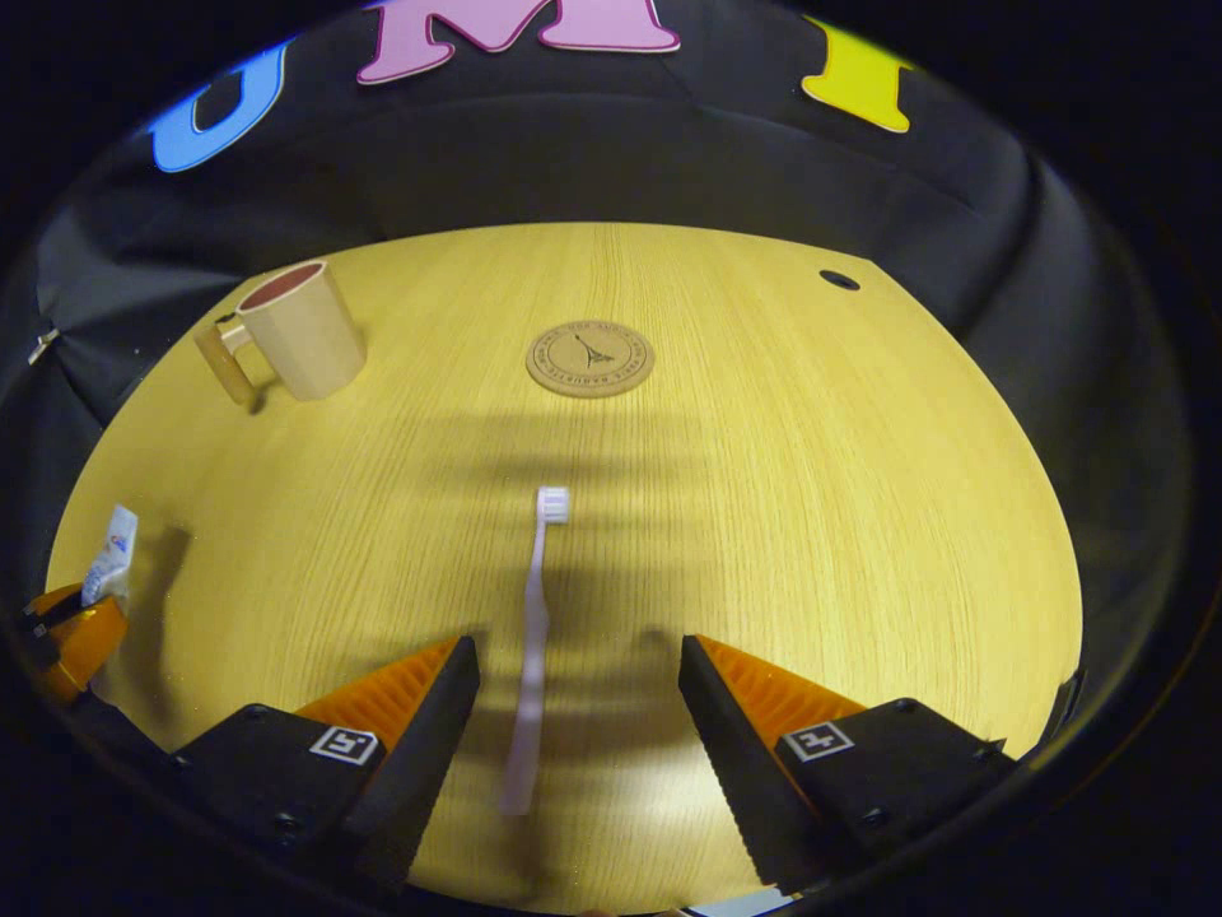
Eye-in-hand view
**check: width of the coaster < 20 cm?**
Yes.

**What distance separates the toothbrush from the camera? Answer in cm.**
Its depth is about 17 cm.

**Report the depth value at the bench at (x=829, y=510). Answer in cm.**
The camera is 20 cm from the bench.

